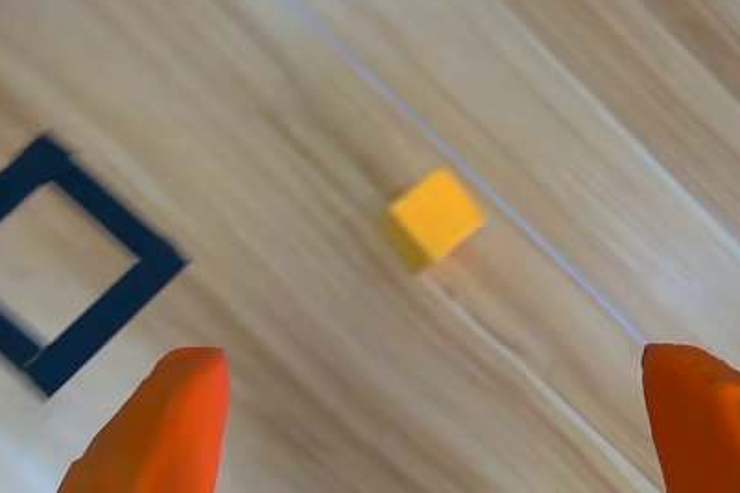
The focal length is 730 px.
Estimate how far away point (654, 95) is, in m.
0.481
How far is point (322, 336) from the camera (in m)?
0.405
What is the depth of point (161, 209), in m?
0.392
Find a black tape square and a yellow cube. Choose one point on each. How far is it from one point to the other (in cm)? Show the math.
Black tape square: pixel (45, 163), depth ≈ 37.9 cm
Yellow cube: pixel (434, 215), depth ≈ 38.9 cm
Difference across the image ≈ 20.7 cm
Depth difference = 38.9 − 37.9 = 1.0 cm
Straight-line distance = √(difference across the image² + depth difference²) = √(20.7² + 1.0²) = 20.7 cm
